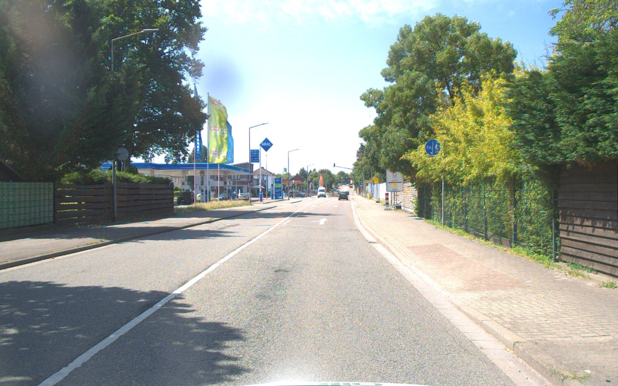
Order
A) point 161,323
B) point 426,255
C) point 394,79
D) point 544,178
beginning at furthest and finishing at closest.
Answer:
point 394,79 → point 426,255 → point 544,178 → point 161,323

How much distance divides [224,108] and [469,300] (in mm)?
42175

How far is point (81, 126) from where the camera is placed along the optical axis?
1759 centimetres

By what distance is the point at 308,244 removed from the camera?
49.8ft

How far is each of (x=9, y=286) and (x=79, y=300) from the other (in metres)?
2.08

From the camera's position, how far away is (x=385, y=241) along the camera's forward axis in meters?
15.3

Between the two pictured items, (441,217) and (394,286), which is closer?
(394,286)

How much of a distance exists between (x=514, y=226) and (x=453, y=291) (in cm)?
685

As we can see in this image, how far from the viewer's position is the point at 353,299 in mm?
7502

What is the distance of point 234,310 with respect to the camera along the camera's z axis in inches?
272

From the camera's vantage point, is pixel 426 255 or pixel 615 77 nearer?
pixel 615 77

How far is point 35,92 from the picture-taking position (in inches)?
741

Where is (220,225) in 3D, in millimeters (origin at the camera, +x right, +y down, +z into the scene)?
(-4411, 1616, 24335)

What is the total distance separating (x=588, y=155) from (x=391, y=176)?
101ft

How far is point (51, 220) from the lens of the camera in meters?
19.1

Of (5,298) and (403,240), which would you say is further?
(403,240)

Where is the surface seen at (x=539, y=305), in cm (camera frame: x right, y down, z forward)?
(296, 144, 682)

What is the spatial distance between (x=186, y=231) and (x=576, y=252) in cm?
1520

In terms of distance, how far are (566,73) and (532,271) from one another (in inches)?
134

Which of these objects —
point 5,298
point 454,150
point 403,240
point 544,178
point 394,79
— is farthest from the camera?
point 394,79

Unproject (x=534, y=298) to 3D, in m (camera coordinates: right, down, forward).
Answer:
(3.08, 1.45, 7.27)

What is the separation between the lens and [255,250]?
13686 mm

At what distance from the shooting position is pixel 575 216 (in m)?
9.64
